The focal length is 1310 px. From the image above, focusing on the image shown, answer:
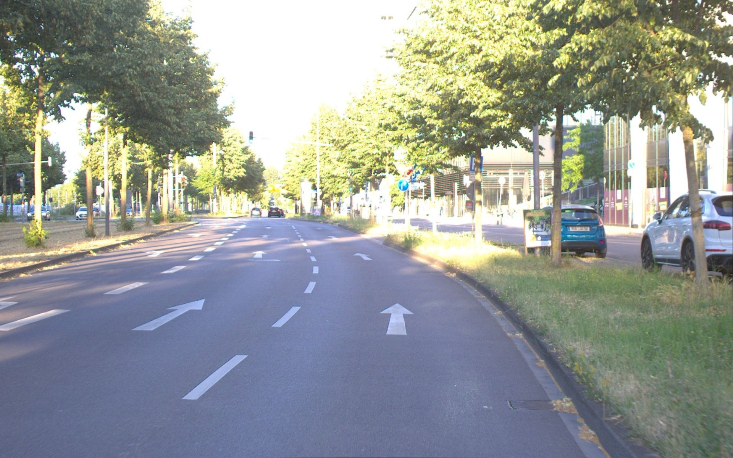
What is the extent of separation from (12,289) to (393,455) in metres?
14.6

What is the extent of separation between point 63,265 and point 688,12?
53.3ft

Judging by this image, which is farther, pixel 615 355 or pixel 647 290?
pixel 647 290

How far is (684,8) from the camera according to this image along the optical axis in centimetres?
1693

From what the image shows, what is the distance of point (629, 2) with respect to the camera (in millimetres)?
15168

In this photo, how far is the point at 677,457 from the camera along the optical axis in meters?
7.27

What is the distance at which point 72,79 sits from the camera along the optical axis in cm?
3484

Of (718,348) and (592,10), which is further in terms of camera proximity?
(592,10)

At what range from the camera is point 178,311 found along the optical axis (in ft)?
59.3

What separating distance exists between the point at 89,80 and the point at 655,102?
2195 cm

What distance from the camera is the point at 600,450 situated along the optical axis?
28.1ft

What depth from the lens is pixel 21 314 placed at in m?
17.2

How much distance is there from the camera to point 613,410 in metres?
9.25

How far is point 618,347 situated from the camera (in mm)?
11524

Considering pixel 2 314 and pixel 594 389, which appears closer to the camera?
pixel 594 389

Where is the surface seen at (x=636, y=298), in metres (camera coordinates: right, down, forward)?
(3.81, 1.03, 18.26)

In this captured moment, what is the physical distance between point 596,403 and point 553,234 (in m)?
21.2

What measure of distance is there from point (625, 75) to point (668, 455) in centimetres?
882

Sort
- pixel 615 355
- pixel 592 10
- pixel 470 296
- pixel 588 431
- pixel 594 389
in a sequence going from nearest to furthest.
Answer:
1. pixel 588 431
2. pixel 594 389
3. pixel 615 355
4. pixel 592 10
5. pixel 470 296

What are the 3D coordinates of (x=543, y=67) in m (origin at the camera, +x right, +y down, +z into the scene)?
(3.32, -2.88, 24.22)

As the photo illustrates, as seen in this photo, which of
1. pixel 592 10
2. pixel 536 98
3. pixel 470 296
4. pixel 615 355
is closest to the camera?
pixel 615 355

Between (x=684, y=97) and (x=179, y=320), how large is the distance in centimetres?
688

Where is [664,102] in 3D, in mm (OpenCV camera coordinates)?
(3557, -1438, 15486)
